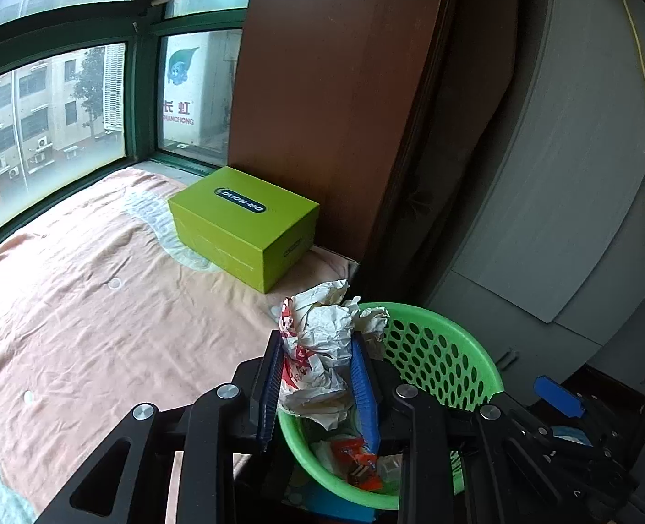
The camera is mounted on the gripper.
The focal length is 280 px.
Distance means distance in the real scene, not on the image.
Q: What's the as-the-crow-flies distance from point (309,454) to point (540,237)?
A: 647 mm.
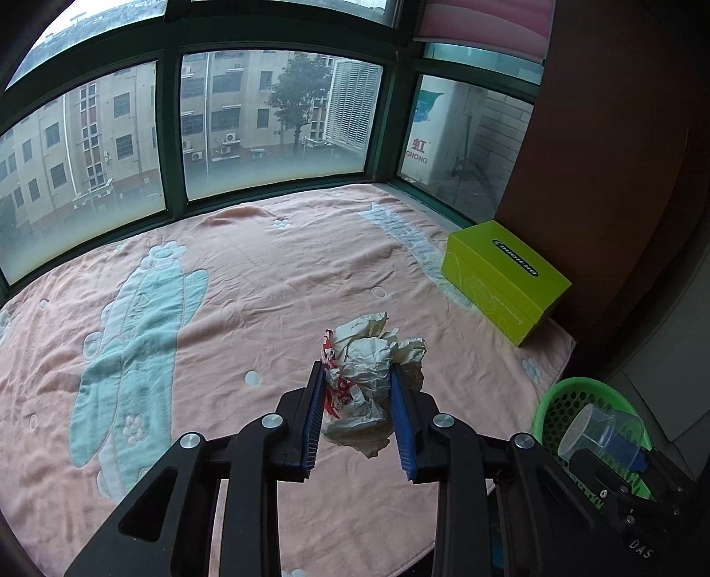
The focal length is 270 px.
Q: What's the as-the-crow-flies distance from point (488,319) to point (323,370)?
A: 391 mm.
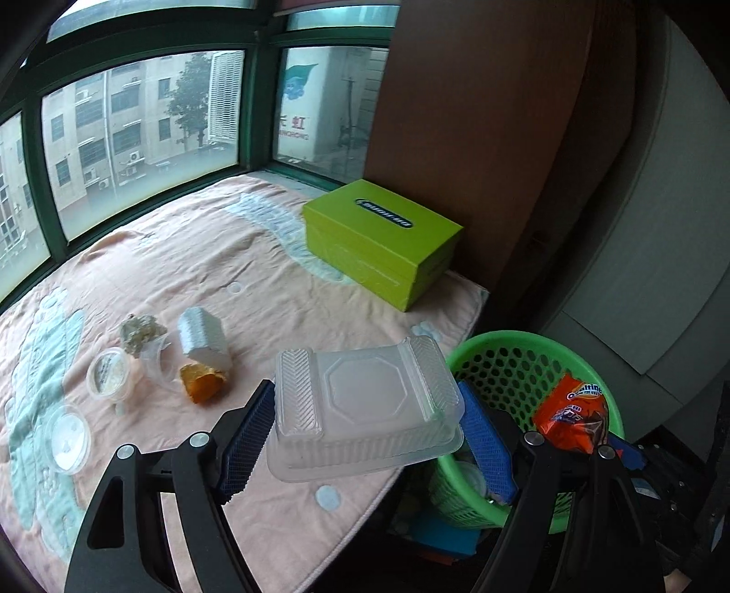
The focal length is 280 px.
Q: What's the as-the-crow-flies distance from point (590,215) to point (361,188)?
A: 587 mm.
